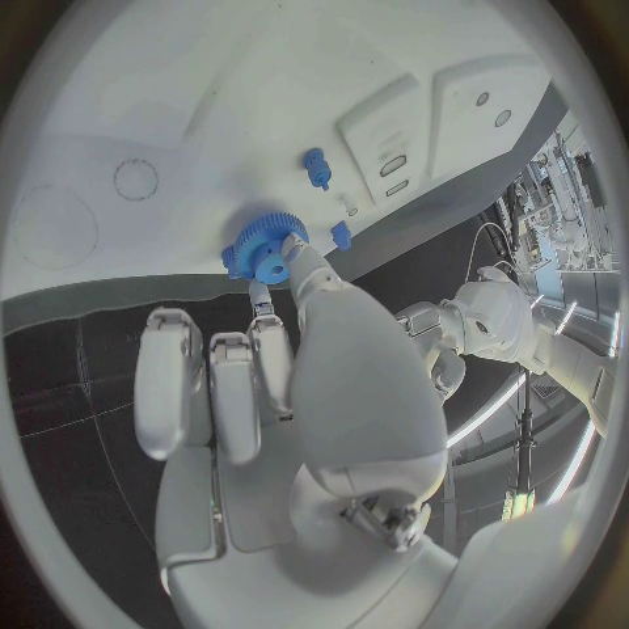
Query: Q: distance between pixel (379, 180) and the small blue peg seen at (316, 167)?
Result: 0.07 m.
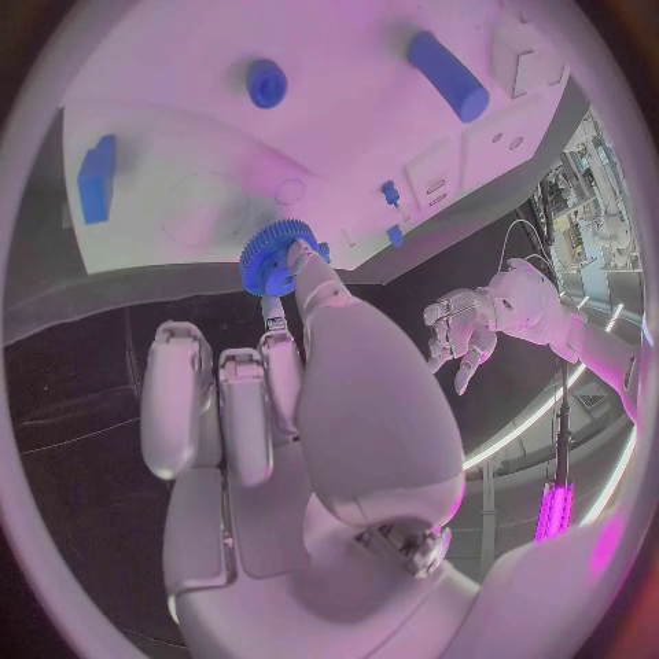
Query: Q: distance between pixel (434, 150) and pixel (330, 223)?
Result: 0.12 m.
